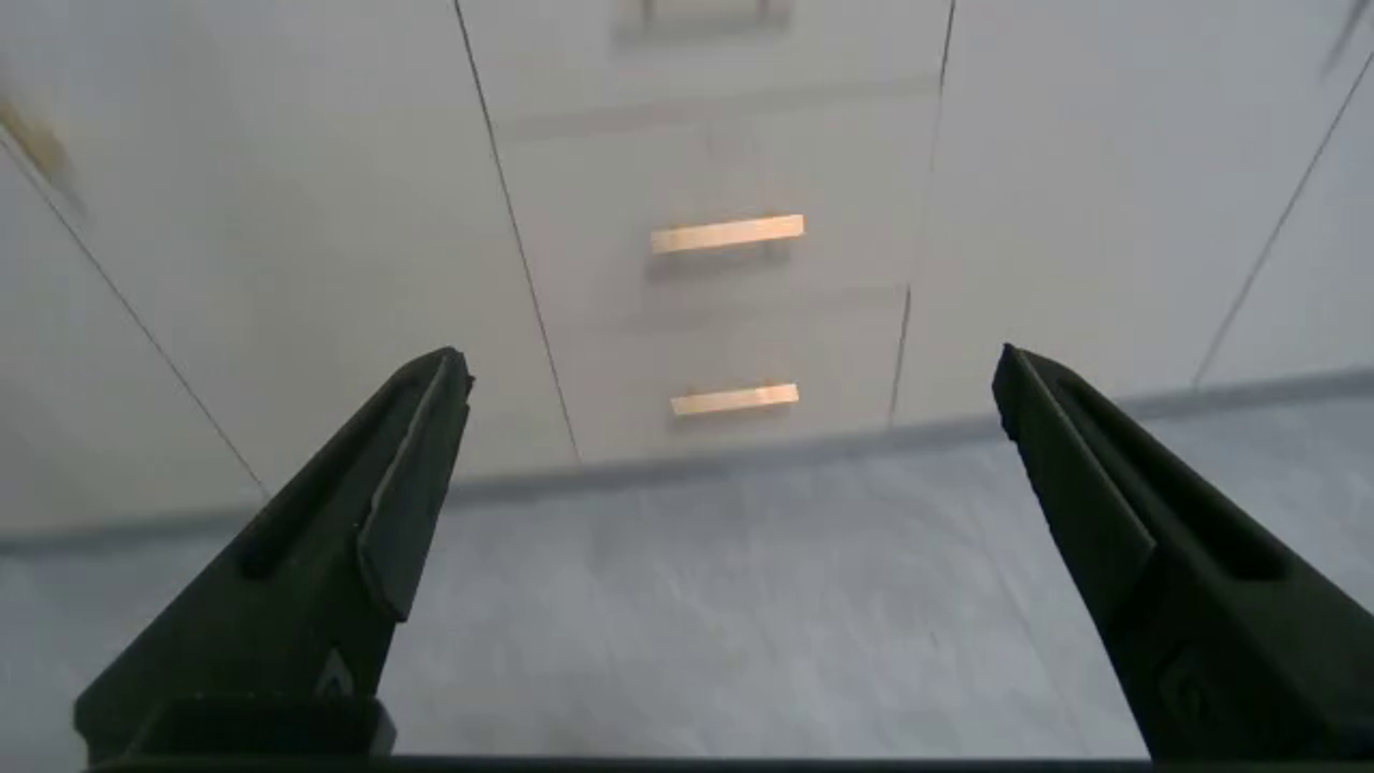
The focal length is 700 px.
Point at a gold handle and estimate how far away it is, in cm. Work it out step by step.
Position in the image: (722, 235)
Endpoints: (651, 244), (804, 224)
Apparent size = sqrt((804 - 651)^2 + (244 - 224)^2) = 154 px
True size ≈ 14.8 cm
Depth = focal length * true size / apparent size = 700 * 14.8 / 154 = 67.3 cm
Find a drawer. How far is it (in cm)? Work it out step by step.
Position in the image: (574, 56)
Endpoints: (477, 64), (939, 64)
Apparent size = 939 - 477 = 462 px
True size ≈ 38.2 cm
Depth = focal length * true size / apparent size = 700 * 38.2 / 462 = 57.9 cm
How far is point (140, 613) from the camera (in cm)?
91.0
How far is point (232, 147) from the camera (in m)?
0.581
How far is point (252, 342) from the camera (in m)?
0.718
